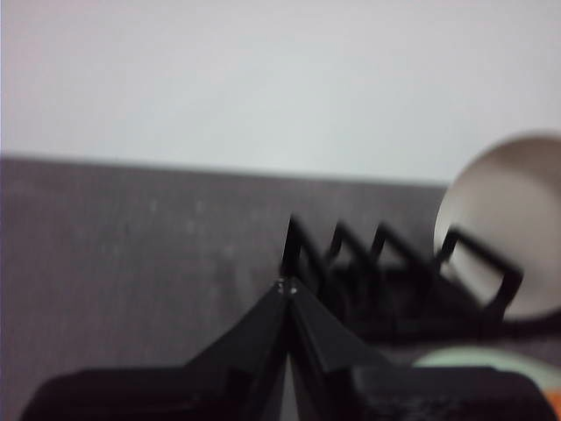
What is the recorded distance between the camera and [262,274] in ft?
1.455

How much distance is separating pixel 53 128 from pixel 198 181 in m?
0.261

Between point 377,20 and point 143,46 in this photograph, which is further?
point 377,20

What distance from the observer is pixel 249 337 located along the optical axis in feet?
0.296

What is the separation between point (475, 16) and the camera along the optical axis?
787mm

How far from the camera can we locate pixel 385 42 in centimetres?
76.8

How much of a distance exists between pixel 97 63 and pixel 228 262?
17.44 inches

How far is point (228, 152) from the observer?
778 mm

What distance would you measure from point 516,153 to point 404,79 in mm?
419

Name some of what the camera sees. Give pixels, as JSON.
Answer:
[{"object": "rack", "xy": [386, 281]}]

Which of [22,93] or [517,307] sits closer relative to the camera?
[517,307]

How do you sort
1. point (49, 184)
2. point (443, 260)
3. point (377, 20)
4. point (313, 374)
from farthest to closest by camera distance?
1. point (377, 20)
2. point (49, 184)
3. point (443, 260)
4. point (313, 374)

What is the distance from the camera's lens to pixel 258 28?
707 mm

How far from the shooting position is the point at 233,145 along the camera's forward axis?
775 mm

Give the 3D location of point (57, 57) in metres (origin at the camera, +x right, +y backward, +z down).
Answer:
(-0.370, -0.644, -0.248)

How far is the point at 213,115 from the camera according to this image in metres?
0.744

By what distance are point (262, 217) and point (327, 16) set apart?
15.94 inches

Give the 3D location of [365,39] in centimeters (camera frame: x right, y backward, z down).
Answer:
(14.8, -75.7, -32.6)
